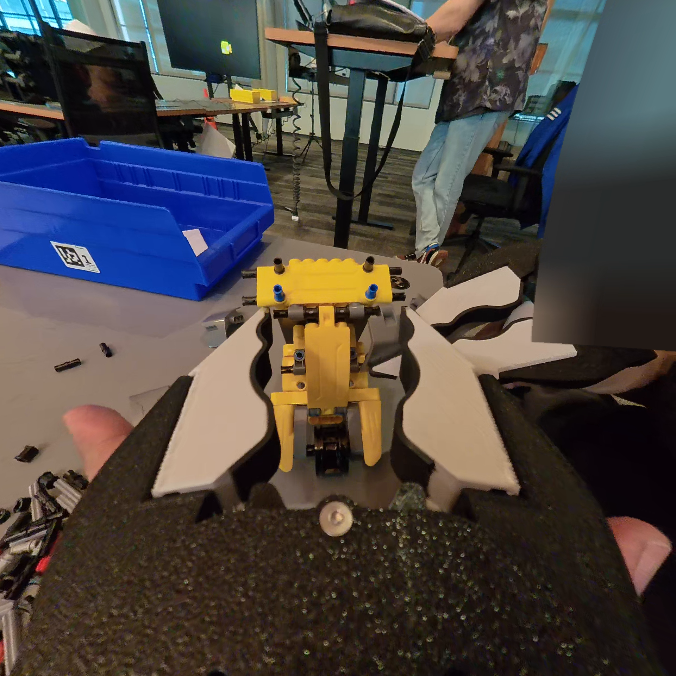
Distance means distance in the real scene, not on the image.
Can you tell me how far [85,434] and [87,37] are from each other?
202.2 centimetres

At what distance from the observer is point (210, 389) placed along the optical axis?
0.279 ft

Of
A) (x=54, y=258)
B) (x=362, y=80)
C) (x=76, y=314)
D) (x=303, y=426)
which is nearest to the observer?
(x=303, y=426)

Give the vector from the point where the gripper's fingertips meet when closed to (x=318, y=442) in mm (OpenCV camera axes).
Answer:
(-11, 76, 15)

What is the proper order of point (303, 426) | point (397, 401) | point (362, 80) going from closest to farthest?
point (303, 426) < point (397, 401) < point (362, 80)

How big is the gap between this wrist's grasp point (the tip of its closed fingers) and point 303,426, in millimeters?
69

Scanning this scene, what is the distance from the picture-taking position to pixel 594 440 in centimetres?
25.7

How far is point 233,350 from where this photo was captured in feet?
0.333

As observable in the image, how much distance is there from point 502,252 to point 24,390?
0.354 metres

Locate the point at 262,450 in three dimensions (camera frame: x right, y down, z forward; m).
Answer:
(-0.018, 0.027, 0.068)

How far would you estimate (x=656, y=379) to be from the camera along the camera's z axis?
0.643 feet

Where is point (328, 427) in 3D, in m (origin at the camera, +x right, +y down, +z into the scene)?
(-0.006, 0.054, 0.169)

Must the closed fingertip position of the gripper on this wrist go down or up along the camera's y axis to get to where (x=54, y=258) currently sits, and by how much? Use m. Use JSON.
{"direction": "up", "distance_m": 0.071}

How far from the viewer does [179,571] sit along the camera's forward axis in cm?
4.5

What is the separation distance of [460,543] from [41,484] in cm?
22.8

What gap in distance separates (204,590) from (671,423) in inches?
10.90

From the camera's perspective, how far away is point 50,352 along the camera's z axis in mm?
243

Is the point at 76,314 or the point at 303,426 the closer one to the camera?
the point at 303,426

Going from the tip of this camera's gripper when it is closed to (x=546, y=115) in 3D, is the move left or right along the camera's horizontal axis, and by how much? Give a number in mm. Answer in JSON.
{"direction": "right", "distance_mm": 1248}

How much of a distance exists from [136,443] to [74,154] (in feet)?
1.806

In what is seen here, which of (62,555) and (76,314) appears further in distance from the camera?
(76,314)

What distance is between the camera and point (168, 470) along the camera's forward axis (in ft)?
0.208

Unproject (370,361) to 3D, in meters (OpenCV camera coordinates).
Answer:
(0.018, 0.013, 0.160)

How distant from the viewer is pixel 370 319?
153 mm

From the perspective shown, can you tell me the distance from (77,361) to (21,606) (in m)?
0.162

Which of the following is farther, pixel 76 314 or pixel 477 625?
pixel 76 314

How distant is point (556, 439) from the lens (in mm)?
285
